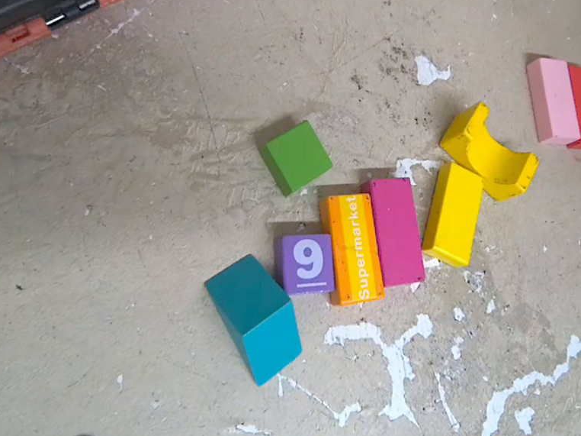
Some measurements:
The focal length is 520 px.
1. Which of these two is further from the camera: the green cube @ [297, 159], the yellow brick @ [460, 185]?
the yellow brick
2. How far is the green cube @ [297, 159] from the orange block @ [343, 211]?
38mm
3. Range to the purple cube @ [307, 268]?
279mm
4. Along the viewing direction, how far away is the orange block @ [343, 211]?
297mm
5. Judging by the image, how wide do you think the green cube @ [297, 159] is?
33mm
